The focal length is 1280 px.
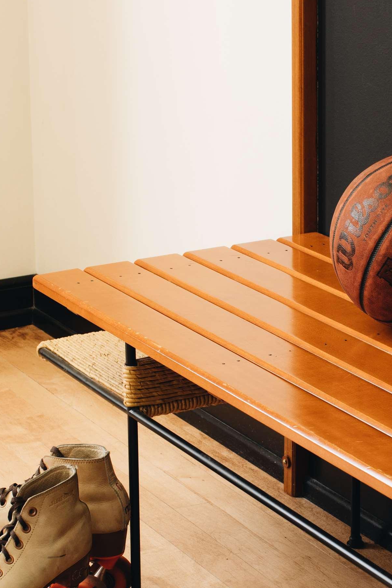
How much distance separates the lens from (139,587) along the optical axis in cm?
225

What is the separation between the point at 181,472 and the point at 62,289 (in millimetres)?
759

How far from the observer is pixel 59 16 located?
11.7 feet

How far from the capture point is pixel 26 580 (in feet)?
6.59

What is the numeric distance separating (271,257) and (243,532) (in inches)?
22.9

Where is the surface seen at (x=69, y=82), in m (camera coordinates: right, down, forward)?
(-0.34, -0.57, 3.55)

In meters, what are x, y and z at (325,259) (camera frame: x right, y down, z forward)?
(0.23, -0.06, 2.28)

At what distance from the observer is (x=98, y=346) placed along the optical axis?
8.38ft

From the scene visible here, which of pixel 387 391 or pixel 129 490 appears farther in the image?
pixel 129 490

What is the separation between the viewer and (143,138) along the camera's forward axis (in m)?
3.19

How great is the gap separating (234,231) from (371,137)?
23.2 inches

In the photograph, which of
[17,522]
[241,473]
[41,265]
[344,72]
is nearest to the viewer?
[17,522]

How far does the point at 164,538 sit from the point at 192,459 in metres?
0.25

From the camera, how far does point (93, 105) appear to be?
11.2 ft

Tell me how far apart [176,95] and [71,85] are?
0.60 m

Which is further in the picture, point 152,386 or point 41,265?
point 41,265

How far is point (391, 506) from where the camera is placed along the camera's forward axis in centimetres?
240

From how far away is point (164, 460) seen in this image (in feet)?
9.45

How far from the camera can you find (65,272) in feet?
7.51

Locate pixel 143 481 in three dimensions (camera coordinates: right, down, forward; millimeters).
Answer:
(-115, 406, 2767)

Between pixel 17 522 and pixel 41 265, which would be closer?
pixel 17 522

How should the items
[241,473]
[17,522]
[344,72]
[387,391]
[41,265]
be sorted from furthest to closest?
[41,265] → [241,473] → [344,72] → [17,522] → [387,391]

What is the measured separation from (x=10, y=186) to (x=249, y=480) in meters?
1.42
